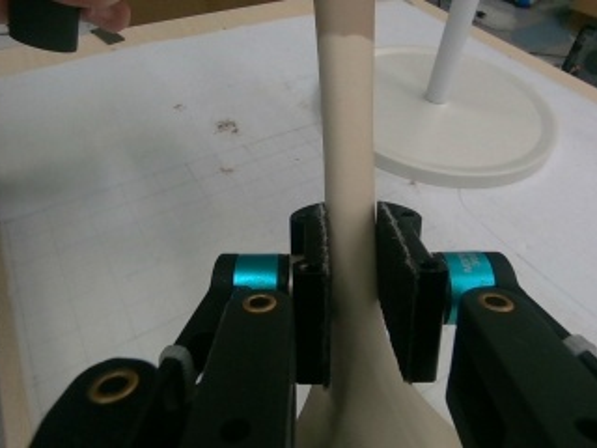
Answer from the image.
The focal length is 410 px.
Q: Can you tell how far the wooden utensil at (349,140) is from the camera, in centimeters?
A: 9.4 cm
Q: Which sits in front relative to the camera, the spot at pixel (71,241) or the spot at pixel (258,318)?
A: The spot at pixel (258,318)
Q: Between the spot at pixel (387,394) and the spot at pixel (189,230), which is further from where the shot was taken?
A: The spot at pixel (189,230)
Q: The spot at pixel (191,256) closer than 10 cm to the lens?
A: No
